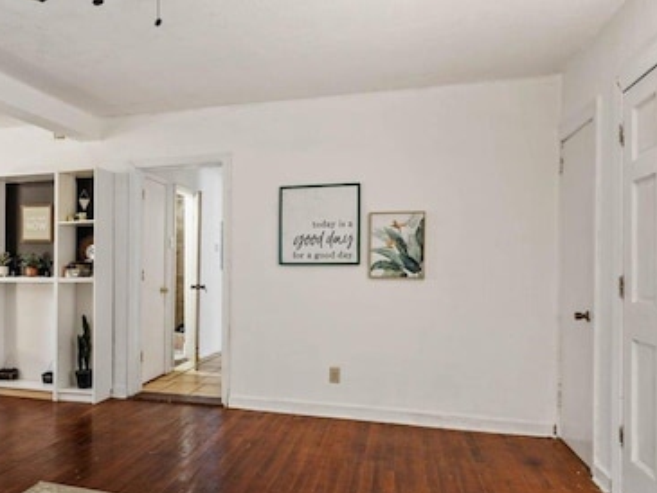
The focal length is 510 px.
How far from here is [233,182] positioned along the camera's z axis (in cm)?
419

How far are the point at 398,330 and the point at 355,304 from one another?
0.36 meters

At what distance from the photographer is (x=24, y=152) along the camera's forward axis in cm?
446

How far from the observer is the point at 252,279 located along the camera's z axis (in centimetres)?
416

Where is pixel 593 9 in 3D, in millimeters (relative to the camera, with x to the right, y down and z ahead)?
(1303, -1203, 2916)

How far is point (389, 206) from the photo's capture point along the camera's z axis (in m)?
4.04

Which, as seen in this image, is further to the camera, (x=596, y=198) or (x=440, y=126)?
(x=440, y=126)

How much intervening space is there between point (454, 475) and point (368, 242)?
1.72 m

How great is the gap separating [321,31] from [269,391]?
106 inches

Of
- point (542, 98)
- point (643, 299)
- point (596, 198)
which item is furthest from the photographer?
point (542, 98)

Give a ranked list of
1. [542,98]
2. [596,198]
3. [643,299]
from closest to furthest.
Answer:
[643,299], [596,198], [542,98]

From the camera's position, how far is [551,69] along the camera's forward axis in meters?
3.75

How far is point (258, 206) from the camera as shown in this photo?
4174mm

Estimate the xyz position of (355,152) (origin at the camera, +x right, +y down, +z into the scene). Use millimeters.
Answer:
(175, -731, 4078)

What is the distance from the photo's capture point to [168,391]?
448cm

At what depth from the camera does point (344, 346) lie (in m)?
4.03

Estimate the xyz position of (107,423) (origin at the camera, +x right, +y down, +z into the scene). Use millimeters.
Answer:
(-1639, 1312, 3532)

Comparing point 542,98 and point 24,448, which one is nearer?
point 24,448

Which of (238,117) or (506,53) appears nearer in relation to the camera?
(506,53)

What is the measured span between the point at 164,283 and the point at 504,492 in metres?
3.42

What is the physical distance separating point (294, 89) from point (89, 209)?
2137 mm

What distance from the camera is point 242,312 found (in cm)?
416

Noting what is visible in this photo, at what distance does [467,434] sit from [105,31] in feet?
11.5
